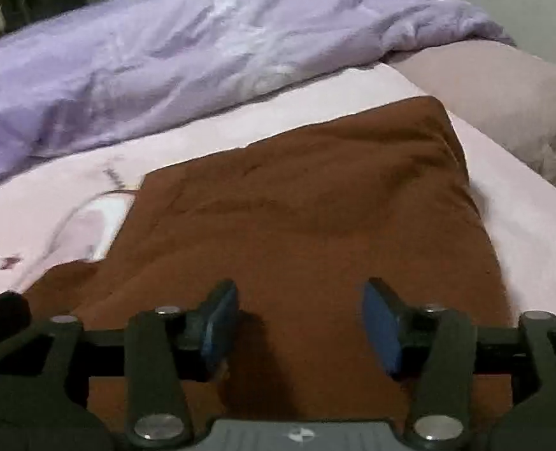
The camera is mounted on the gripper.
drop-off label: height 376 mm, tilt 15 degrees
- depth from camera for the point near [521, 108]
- Around 447 millimeters.
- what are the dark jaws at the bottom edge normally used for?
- gripping and picking things up
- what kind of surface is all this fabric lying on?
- looks like a bed with a pale sheet
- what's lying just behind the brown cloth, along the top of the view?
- a rumpled light purple cloth
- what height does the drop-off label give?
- 376 mm
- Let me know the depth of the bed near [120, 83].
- Looks like 550 millimeters.
